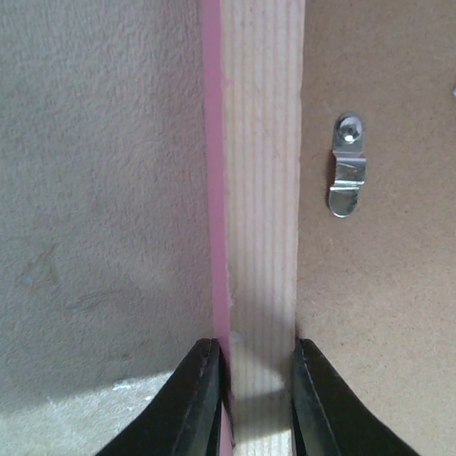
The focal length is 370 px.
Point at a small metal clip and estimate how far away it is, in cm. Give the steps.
Pixel: (349, 166)
Endpoints: (343, 216), (353, 114)
Apparent span = sqrt((353 - 343)**2 + (216 - 114)**2) = 102 px
True span ~ 2.4 cm
Distance from the camera = focal length * true span / apparent span = 370 * 2.4 / 102 = 8.7 cm
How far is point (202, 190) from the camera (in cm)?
8.8
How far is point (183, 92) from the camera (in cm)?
8.1
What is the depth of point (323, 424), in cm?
6.1
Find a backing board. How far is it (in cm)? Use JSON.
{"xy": [421, 304], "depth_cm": 10.5}
